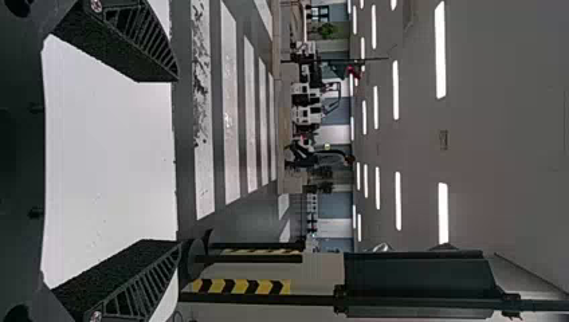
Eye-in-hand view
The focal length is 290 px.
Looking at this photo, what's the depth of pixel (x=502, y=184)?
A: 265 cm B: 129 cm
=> A
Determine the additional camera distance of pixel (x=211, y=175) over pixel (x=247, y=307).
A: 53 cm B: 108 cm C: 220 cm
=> A
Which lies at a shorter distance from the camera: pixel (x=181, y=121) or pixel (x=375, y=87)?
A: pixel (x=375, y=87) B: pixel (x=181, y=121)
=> B
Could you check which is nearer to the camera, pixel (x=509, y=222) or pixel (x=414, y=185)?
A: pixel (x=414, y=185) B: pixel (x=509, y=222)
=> B
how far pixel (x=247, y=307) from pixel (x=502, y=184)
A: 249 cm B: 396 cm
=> A
